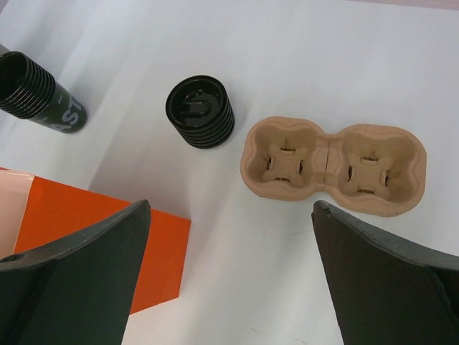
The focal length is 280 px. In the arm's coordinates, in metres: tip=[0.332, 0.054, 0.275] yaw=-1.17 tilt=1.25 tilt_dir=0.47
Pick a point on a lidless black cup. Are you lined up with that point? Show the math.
Lidless black cup: pixel (32, 96)
Where the gripper would land, going straight down: (273, 249)
Offset right in the image ≈ -0.334 m
Offset up in the image ≈ 0.217 m
Image right, in the arm's axes = (cos(yaw), sin(yaw)) = (cos(-1.17), sin(-1.17)) = (0.390, -0.921)
Image up, in the arm's axes = (-sin(yaw), cos(yaw)) = (0.921, 0.390)
Move = offset right * image right + offset up * image up = -0.334 * (0.390, -0.921) + 0.217 * (0.921, 0.390) = (0.070, 0.392) m
New position = tip + move = (0.332, 0.054) + (0.070, 0.392) = (0.402, 0.446) m
Distance to move = sqrt(0.070^2 + 0.392^2) = 0.398 m
Lined up (within 0.02 m)? 0.398 >= 0.02, so no
